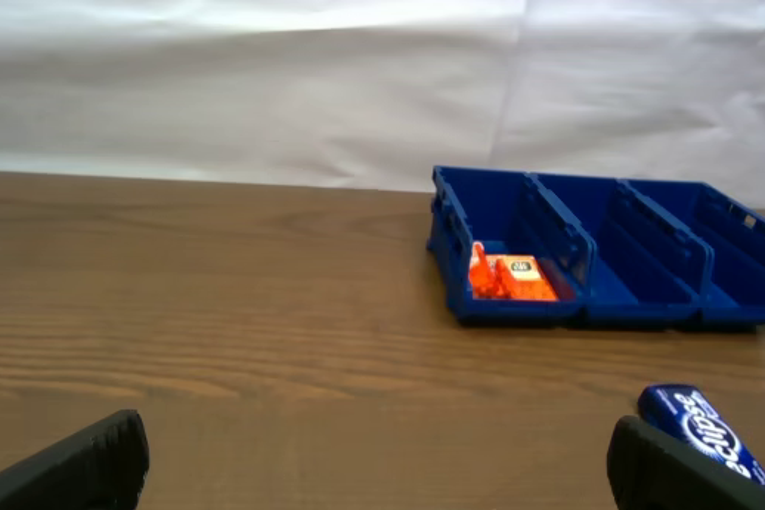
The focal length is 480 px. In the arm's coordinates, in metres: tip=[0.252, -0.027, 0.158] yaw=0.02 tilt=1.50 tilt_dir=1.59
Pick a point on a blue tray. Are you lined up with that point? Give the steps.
Blue tray: at (659, 256)
Where the gripper would land, going straight down: below the image
Offset right in the image ≈ 0.251 m
Offset up in the image ≈ 0.322 m
Image right, in the arm's axes = (cos(yaw), sin(yaw)) = (cos(0.02), sin(0.02)) = (1.000, 0.020)
Image up, in the arm's axes = (-sin(yaw), cos(yaw)) = (-0.020, 1.000)
Move = offset right × image right + offset up × image up = 0.251 × (1.000, 0.020) + 0.322 × (-0.020, 1.000) = (0.245, 0.327) m
Goal = tip + move = (0.252, -0.027) + (0.245, 0.327) = (0.497, 0.300) m
Distance to move = √(0.245² + 0.327²) = 0.409 m
Lined up (within 0.02 m)? 0.409 ≥ 0.02, so no
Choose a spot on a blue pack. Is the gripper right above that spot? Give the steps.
Blue pack: at (675, 407)
Where the gripper would land, going straight down: below the image
Offset right in the image ≈ 0.201 m
Offset up in the image ≈ 0.164 m
Image right, in the arm's axes = (cos(yaw), sin(yaw)) = (cos(0.02), sin(0.02)) = (1.000, 0.020)
Image up, in the arm's axes = (-sin(yaw), cos(yaw)) = (-0.020, 1.000)
Move = offset right × image right + offset up × image up = 0.201 × (1.000, 0.020) + 0.164 × (-0.020, 1.000) = (0.198, 0.168) m
Goal = tip + move = (0.252, -0.027) + (0.198, 0.168) = (0.450, 0.141) m
Distance to move = √(0.198² + 0.168²) = 0.260 m
Lined up (within 0.02 m)? 0.260 ≥ 0.02, so no
